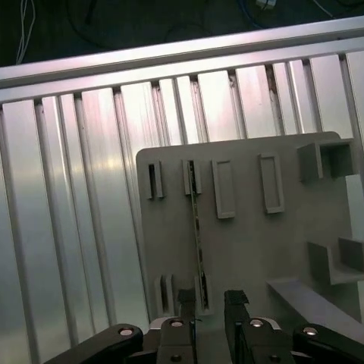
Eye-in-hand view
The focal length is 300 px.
**Question:** From this vantage point, how far off is the ribbed aluminium table at column 63, row 227? Report lengths in inches. Digits only.
**Answer:** 11.8

**Question:** From this vantage point, how far off is the flat grey plastic fixture plate at column 252, row 242? Report lengths in inches. Digits only.
**Answer:** 11.5

**Question:** From this vantage point, how far off is point column 192, row 96? Report lengths in inches. Digits only.
**Answer:** 12.2

**Question:** From this vantage point, how far off is point column 149, row 95? Report lengths in inches. Digits only.
**Answer:** 12.2

